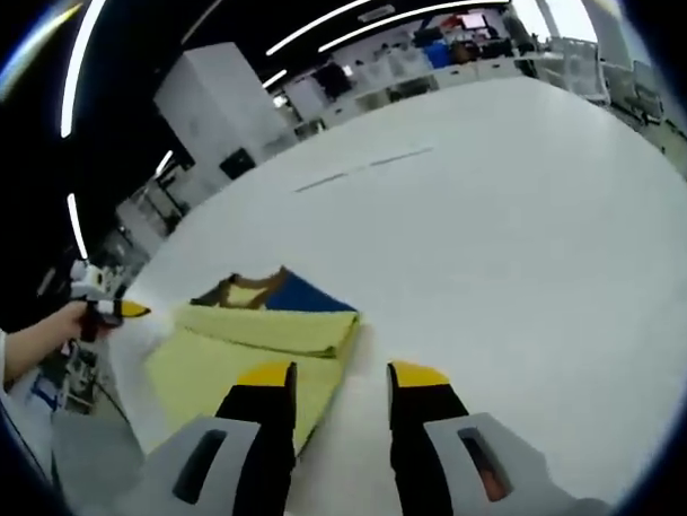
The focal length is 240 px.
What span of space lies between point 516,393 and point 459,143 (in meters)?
0.35

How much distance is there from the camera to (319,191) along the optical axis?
1.401 feet

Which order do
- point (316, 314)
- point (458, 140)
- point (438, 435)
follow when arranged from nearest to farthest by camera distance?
point (438, 435) → point (316, 314) → point (458, 140)

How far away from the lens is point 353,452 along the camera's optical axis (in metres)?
0.11

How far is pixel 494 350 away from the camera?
11.6cm

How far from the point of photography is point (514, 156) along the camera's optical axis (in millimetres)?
229

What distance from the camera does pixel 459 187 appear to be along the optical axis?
0.787 feet

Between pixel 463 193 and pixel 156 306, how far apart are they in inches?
29.12

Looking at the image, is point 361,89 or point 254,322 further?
point 361,89

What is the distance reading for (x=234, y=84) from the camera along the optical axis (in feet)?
7.49

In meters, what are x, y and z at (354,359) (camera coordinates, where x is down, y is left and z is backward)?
(0.073, -0.008, -0.162)

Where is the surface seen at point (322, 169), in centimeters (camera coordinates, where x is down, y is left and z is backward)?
(-20.2, 4.9, -52.3)

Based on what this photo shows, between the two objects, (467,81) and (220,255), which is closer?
(220,255)

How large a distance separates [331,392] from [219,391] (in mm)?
132

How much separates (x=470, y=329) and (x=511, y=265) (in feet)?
0.20

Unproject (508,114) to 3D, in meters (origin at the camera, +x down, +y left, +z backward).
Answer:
(-0.279, -0.320, -0.320)

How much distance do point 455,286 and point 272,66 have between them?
6.84 m

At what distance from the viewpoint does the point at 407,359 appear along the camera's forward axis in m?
0.14

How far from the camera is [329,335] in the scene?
0.17 metres

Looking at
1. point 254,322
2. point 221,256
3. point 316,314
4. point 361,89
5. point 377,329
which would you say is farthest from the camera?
point 361,89

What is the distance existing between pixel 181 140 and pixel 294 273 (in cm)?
370.5

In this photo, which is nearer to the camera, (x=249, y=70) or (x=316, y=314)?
(x=316, y=314)

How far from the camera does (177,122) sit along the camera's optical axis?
237.4 centimetres
